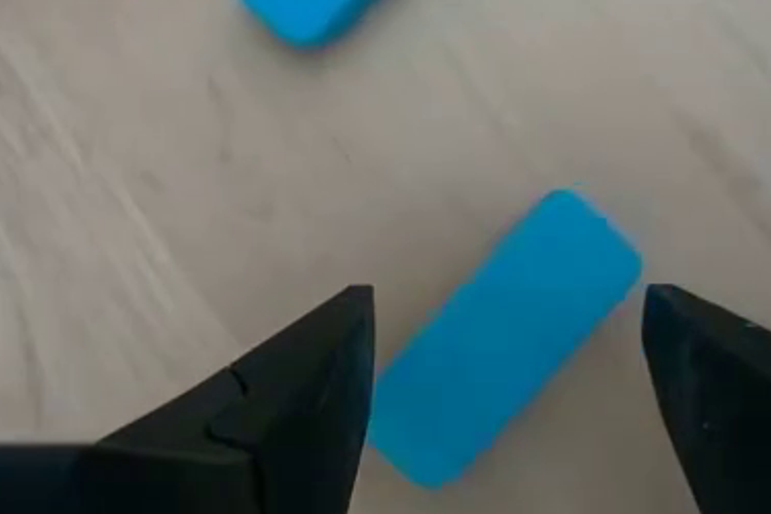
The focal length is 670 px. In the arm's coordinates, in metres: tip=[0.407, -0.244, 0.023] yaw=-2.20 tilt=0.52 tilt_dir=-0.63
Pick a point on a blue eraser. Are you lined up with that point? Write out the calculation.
Blue eraser: at (475, 364)
Where the gripper would land: (505, 311)
Offset right in the image ≈ -0.004 m
Offset up in the image ≈ -0.009 m
Image right, in the arm's axes = (cos(yaw), sin(yaw)) = (cos(-2.20), sin(-2.20)) = (-0.589, -0.808)
Image up, in the arm's axes = (-sin(yaw), cos(yaw)) = (0.808, -0.589)
Move = offset right × image right + offset up × image up = -0.004 × (-0.589, -0.808) + (-0.009) × (0.808, -0.589) = (-0.005, 0.009) m
New position = tip + move = (0.407, -0.244) + (-0.005, 0.009) = (0.402, -0.235) m
Length of the move = √((-0.005)² + 0.009²) = 0.010 m
Lined up (within 0.02 m)? 0.010 < 0.02, so yes
